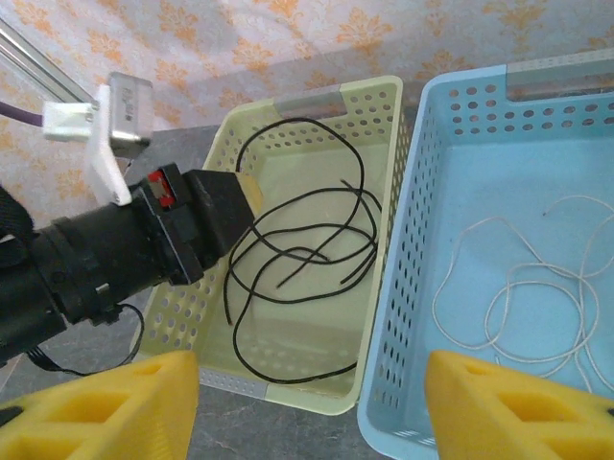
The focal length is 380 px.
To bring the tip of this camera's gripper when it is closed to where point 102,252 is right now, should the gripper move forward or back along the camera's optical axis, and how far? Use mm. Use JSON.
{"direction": "forward", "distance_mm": 101}

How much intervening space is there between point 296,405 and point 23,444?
202 mm

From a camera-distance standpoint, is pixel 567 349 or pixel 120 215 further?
pixel 567 349

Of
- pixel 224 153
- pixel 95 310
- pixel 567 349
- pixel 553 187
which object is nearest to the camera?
pixel 95 310

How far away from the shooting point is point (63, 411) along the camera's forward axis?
66 mm

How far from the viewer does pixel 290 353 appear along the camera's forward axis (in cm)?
34.5

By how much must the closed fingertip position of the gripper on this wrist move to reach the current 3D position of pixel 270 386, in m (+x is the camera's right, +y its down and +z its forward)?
(-0.028, 0.073, 0.158)

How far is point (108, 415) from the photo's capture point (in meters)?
0.070

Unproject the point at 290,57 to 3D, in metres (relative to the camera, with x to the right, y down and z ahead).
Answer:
(-0.024, -0.197, 0.436)

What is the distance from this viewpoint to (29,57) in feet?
1.800

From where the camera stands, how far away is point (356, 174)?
417 millimetres

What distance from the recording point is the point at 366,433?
0.214 meters

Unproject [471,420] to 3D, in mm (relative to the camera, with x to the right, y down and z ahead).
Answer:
(30, 36, 69)

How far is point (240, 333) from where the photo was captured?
1.243 ft

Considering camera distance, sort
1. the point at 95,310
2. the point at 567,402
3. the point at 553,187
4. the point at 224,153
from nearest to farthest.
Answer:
the point at 567,402 < the point at 95,310 < the point at 553,187 < the point at 224,153

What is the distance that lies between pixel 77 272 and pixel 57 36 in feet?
1.636

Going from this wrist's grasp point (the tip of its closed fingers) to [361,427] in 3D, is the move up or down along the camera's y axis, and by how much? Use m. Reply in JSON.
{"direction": "down", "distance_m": 0.082}

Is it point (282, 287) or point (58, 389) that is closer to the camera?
point (58, 389)

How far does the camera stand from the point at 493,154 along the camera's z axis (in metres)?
0.357

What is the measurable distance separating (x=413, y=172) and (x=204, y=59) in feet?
1.083

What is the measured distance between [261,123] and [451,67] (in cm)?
21.5

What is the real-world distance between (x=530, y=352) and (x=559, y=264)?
0.241 feet

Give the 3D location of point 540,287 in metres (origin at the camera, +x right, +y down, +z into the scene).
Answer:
(0.177, 0.046, 0.286)

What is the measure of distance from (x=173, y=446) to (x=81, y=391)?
0.022 metres

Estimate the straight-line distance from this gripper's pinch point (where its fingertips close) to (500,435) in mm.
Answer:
45

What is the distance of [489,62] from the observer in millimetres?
369

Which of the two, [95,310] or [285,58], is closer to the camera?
[95,310]
